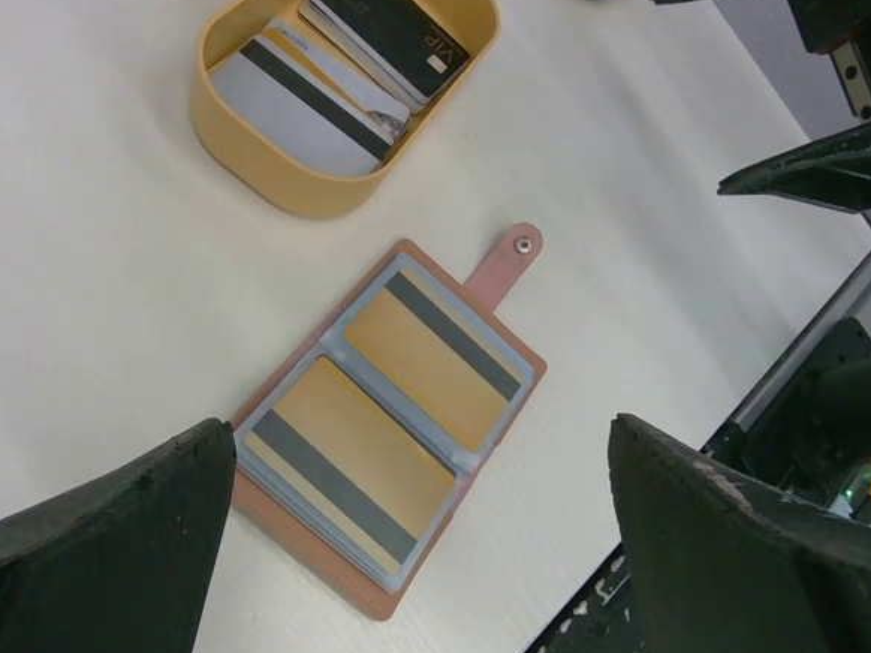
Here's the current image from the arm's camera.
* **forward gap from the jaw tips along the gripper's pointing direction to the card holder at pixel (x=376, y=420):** 8.0 cm
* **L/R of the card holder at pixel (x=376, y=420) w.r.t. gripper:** left
